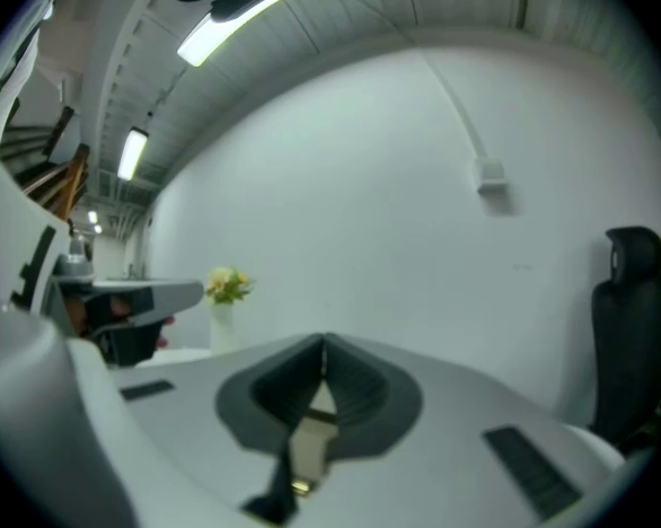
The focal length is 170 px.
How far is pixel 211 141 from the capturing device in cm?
111.0

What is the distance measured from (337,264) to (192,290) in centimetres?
44.6

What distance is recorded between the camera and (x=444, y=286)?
0.411 m

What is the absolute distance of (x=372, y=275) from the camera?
1.626ft

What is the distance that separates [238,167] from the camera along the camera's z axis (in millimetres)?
838

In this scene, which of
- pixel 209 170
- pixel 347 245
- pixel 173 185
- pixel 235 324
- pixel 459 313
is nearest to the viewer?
pixel 459 313

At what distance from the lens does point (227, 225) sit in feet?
2.696

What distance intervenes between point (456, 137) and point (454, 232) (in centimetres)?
32.9

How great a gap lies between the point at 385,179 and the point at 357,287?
13.80 inches

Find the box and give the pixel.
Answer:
(310,447)

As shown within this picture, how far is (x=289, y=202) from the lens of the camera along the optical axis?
64.5 centimetres

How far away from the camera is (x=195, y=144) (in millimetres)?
1317

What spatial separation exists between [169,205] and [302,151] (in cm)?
193.1

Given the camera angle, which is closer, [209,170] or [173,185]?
[209,170]

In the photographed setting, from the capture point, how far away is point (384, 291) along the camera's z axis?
479 millimetres

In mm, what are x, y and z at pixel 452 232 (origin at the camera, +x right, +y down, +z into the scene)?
(337, -81, 408)

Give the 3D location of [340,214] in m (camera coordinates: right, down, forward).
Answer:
(0.033, -0.164, 0.551)

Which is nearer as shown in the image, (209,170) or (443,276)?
(443,276)
